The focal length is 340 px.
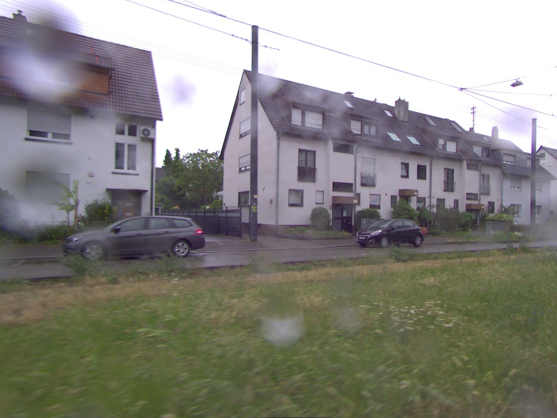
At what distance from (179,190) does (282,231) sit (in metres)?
46.8

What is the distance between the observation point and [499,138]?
141ft

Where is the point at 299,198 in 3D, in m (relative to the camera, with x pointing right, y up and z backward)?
(1.51, 0.73, -24.38)

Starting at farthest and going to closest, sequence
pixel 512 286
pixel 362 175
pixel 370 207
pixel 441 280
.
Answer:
1. pixel 362 175
2. pixel 370 207
3. pixel 441 280
4. pixel 512 286

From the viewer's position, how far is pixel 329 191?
971 inches

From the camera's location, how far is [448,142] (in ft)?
106

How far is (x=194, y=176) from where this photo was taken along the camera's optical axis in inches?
2430

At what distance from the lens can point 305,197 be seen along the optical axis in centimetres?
2431

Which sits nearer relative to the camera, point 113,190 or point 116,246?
point 116,246

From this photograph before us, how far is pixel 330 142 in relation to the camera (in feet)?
80.9

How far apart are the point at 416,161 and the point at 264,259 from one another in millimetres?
24297

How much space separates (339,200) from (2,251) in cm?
1920

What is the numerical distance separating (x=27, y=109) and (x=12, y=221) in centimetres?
577

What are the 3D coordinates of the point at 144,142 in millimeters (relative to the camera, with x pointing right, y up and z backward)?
(-7373, 3503, -19269)

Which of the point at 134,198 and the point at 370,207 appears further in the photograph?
the point at 370,207

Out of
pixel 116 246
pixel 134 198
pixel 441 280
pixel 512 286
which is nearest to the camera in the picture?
pixel 512 286

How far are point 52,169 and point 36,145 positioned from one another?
1.27 meters

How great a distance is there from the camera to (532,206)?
39186 mm

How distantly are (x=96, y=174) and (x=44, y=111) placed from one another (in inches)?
142

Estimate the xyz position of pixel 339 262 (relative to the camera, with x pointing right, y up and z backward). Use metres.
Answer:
(1.78, -1.52, -9.94)

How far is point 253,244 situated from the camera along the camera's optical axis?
16.6 meters

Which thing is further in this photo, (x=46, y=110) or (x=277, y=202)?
(x=277, y=202)

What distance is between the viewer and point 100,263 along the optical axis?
7508mm
